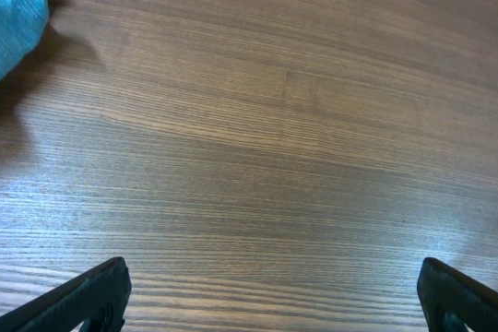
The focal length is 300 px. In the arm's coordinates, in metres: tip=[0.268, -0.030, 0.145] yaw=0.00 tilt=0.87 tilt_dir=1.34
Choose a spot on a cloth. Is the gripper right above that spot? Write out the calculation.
Cloth: pixel (14, 18)
Spot straight below the gripper: (222, 281)
Gap right in the picture: about -0.169 m
Gap up in the picture: about 0.177 m
Picture right, in the arm's axes = (cos(yaw), sin(yaw)) = (cos(0.00), sin(0.00)) = (1.000, 0.000)
Picture up, in the arm's axes = (-sin(yaw), cos(yaw)) = (0.000, 1.000)
Move = gap right * picture right + gap up * picture up = -0.169 * (1.000, 0.000) + 0.177 * (0.000, 1.000) = (-0.169, 0.177) m
Target = tip + move = (0.268, -0.030) + (-0.169, 0.177) = (0.099, 0.147) m
Length of the move = sqrt((-0.169)^2 + 0.177^2) = 0.245 m
Lined up (within 0.02 m)? 0.245 >= 0.02, so no
